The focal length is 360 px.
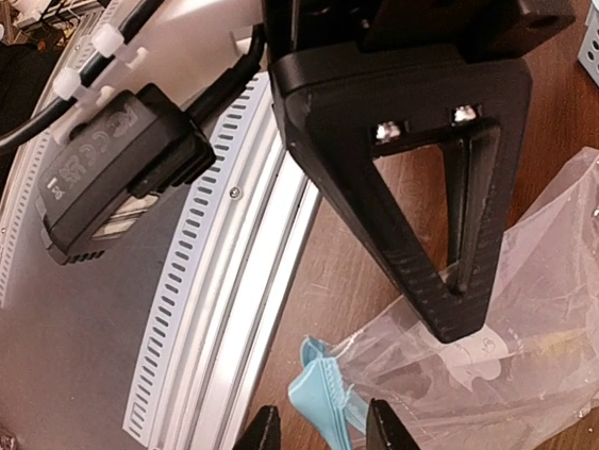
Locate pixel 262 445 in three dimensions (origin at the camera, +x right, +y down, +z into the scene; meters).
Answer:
(-0.009, 0.051, 0.073)

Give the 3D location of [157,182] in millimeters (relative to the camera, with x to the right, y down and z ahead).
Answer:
(-35, -11, 86)

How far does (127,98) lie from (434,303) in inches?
3.70

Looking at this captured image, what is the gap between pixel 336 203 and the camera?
0.302 ft

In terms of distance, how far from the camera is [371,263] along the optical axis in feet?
0.887

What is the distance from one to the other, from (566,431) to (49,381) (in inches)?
22.47

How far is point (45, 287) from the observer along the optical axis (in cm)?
40.2

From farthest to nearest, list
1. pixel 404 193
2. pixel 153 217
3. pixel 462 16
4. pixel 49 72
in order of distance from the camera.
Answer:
1. pixel 49 72
2. pixel 153 217
3. pixel 404 193
4. pixel 462 16

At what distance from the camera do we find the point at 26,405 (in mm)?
388

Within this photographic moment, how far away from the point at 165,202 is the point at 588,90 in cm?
41.8

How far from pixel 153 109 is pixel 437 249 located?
22.9 cm

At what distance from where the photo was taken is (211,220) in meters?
0.325

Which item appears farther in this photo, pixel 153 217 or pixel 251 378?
pixel 153 217

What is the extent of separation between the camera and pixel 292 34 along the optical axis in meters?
0.074

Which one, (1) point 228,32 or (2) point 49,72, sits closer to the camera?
(1) point 228,32

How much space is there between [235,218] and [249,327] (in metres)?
0.095

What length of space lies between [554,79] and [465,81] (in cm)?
26.8

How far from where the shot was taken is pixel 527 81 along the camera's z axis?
0.243 ft

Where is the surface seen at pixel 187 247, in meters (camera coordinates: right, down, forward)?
(-0.105, 0.021, 0.329)

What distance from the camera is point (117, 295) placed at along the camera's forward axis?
35.0 centimetres

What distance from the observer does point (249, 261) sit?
0.305m

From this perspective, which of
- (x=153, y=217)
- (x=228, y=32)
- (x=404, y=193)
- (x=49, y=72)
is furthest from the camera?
(x=49, y=72)

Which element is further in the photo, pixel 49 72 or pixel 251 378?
pixel 49 72
